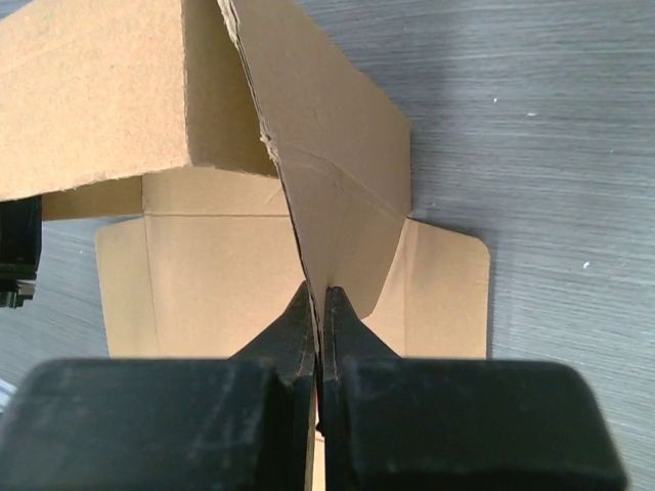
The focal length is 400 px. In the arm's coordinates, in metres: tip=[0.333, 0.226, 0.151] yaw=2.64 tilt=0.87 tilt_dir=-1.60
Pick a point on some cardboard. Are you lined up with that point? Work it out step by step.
Cardboard: at (215, 120)
Where the gripper would land if lowered vertically: (418, 251)
Error right in the picture ≈ -0.005 m
Error up in the picture ≈ 0.055 m
Picture right, in the arm's axes = (cos(yaw), sin(yaw)) = (cos(2.64), sin(2.64)) = (-0.877, 0.481)
Picture up, in the arm's axes = (-sin(yaw), cos(yaw)) = (-0.481, -0.877)
Move = error right * picture right + error up * picture up = -0.005 * (-0.877, 0.481) + 0.055 * (-0.481, -0.877) = (-0.022, -0.051) m
Goal = tip + move = (0.333, 0.226) + (-0.022, -0.051) = (0.311, 0.175) m
Distance to move = sqrt((-0.022)^2 + (-0.051)^2) = 0.056 m
Lined up (within 0.02 m)? 0.056 >= 0.02, so no
